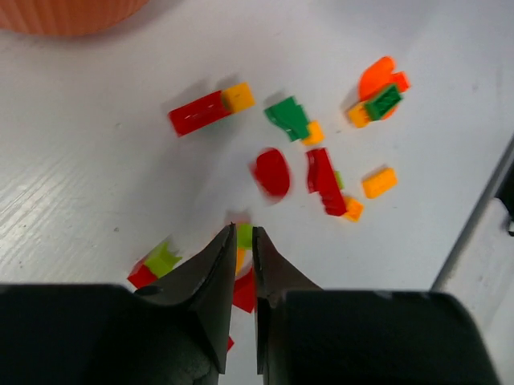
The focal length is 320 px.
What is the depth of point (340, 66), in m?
0.258
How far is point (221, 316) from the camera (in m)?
0.103
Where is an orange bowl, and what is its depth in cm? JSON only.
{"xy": [58, 18], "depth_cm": 13.8}
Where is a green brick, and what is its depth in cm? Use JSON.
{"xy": [377, 107], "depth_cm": 24.5}
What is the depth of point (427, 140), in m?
0.309
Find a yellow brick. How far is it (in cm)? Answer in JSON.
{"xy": [238, 96], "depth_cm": 20.2}
